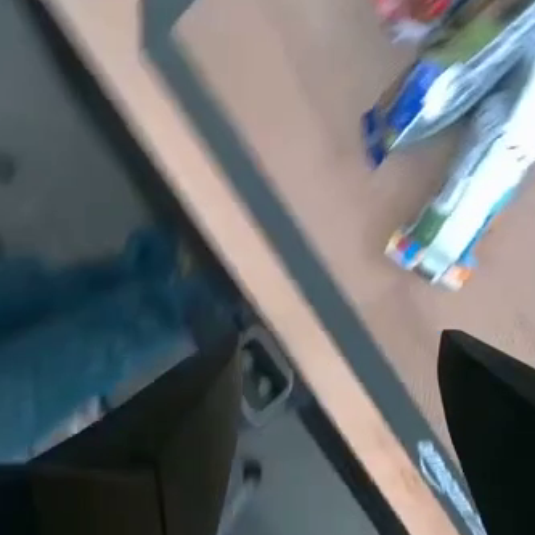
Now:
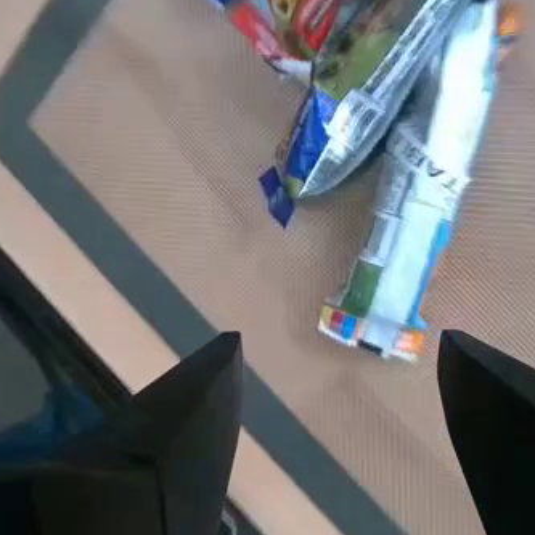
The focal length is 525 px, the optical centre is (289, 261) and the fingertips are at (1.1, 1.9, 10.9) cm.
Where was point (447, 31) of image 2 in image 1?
out of view
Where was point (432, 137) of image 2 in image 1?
[515, 117]
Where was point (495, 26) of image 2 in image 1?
out of view
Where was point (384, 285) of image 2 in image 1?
[446, 229]
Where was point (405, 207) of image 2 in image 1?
[478, 171]
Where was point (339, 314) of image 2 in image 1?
[406, 240]
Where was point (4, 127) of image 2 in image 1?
[149, 29]
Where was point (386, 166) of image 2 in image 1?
[472, 130]
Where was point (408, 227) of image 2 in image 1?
[475, 189]
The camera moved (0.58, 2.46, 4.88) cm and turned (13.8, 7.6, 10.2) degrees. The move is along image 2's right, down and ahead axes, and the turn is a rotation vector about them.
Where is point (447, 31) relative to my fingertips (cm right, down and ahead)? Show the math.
Match in image 1: out of view, so can't triangulate
Depth ≈ 17.1 cm
Right of the camera = (x − centre x) × depth ÷ focal length = (447 − 289) × 17.1 ÷ 525 = 5.1 cm
Down from the camera = (y − centre y) × depth ÷ focal length = (31 − 261) × 17.1 ÷ 525 = -7.5 cm
From the fingertips = (right, down, depth) − fingertips = (5.1, -7.5, 17.1) − (1.1, 1.9, 10.9) = (4.0, -9.4, 6.2) cm
Between the fingers? no
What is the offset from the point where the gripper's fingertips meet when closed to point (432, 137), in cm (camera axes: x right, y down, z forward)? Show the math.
Match in image 1: (515, 117)
Lens distortion: small
Without the rotation = (515, 117) rotated by (-13.8, -7.6, -10.2) degrees = (414, 221)
Shift in y = 221 − 137 = 84 px
Pixels from centre = 221 − 261 = -40 px
Depth = (focal length × move down − pixels from centre × move ahead) ÷ shift = (525 × 2.46 − (-40) × 4.88) ÷ 84 = (1291.5 − (-195.2)) ÷ 84 = 1486.7 ÷ 84 = 17.7 cm
Right of the camera = (x − centre x) × depth ÷ focal length = (432 − 289) × 17.7 ÷ 525 = 4.8 cm
Down from the camera = (y − centre y) × depth ÷ focal length = (137 − 261) × 17.7 ÷ 525 = -4.2 cm
From the fingertips = (right, down, depth) − fingertips = (4.8, -4.2, 17.7) − (1.1, 1.9, 10.9) = (3.7, -6.1, 6.8) cm
Between the fingers? no
